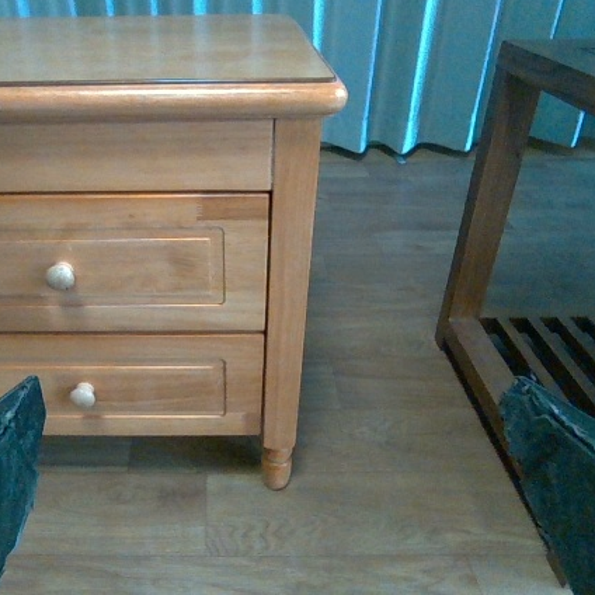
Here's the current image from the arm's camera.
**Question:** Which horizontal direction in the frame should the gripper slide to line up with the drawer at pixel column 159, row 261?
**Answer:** left

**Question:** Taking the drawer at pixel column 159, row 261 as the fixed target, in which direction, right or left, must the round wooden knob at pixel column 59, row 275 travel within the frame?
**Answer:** right

